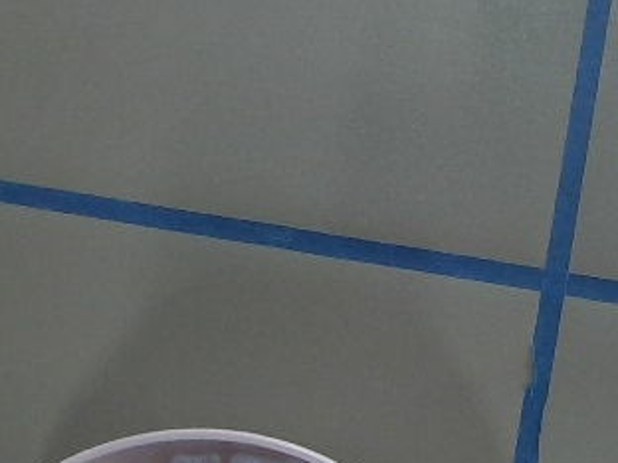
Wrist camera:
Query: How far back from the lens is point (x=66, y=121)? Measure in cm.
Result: Approximately 42.9cm.
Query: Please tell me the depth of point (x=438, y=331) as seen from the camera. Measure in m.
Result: Maybe 0.389m.
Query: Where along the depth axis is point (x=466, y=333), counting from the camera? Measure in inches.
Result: It's roughly 15.2in from the lens.
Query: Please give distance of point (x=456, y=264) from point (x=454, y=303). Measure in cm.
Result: 1.7cm
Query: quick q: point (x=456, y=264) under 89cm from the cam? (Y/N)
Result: Y
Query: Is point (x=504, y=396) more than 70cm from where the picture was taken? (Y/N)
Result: N
